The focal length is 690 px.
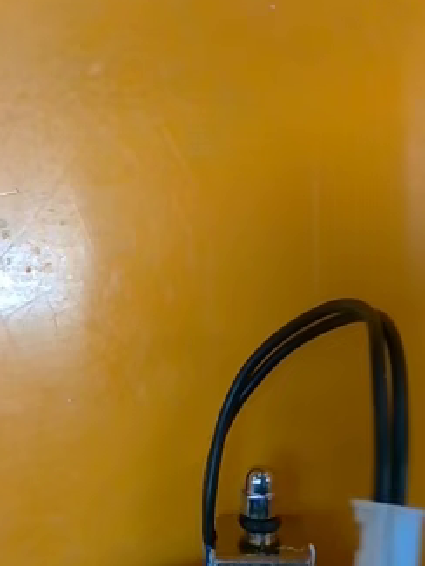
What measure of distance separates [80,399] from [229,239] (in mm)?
33

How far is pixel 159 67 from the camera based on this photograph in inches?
4.15

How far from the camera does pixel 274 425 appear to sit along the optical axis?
0.109 m

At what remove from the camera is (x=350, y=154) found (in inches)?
4.30

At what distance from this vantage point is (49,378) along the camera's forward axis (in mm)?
104

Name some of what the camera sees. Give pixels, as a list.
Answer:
- looped black cable [399, 417]

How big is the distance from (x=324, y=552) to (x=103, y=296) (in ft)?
0.179

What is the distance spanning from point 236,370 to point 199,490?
2.0cm

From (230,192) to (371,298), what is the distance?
2.9 centimetres

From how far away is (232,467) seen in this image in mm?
108

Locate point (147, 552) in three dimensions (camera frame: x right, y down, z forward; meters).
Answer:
(-0.010, 0.042, 0.107)

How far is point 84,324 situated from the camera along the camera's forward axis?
0.344 feet

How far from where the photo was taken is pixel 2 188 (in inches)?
4.05

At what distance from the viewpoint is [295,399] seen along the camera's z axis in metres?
0.109

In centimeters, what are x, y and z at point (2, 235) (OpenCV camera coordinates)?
(-3.1, -0.7, 10.3)
